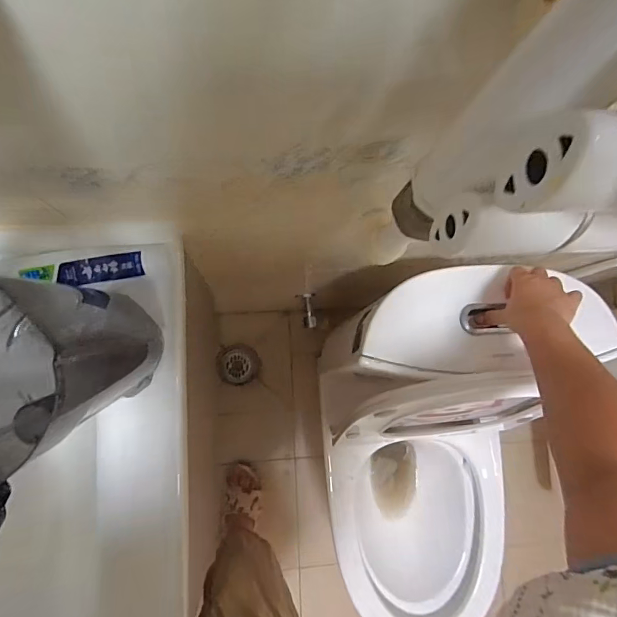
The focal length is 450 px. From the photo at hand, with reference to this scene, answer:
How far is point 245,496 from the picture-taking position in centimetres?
121.0

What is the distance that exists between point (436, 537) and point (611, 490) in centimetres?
87.4

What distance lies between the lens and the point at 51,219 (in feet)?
1.396

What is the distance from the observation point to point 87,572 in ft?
1.812

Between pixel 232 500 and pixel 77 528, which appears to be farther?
pixel 232 500

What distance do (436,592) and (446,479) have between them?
0.245 meters

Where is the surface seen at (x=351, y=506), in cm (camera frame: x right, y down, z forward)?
(8.9, 40.6, 91.2)

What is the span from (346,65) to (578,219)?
0.137 metres

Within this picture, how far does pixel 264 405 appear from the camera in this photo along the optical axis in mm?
1297

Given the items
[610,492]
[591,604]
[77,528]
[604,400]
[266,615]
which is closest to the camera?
[591,604]

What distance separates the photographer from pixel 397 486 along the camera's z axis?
1080mm

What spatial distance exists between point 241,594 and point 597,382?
0.721 m

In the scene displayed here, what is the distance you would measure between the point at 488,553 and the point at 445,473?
20.0 centimetres

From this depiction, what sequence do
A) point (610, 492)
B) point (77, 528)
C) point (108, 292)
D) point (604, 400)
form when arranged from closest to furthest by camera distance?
point (610, 492) < point (604, 400) < point (108, 292) < point (77, 528)

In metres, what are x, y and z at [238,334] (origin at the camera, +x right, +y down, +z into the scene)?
(-0.203, 0.076, 1.290)

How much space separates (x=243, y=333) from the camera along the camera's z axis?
129.0 centimetres

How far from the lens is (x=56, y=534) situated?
53.9cm

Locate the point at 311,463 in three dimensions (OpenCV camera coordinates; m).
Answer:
(0.009, 0.448, 1.283)

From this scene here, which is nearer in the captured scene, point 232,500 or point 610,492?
point 610,492

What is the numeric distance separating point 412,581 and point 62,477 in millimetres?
826

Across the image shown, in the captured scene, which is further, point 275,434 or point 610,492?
point 275,434

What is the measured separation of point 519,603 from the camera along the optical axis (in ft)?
0.818

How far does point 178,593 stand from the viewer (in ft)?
1.471
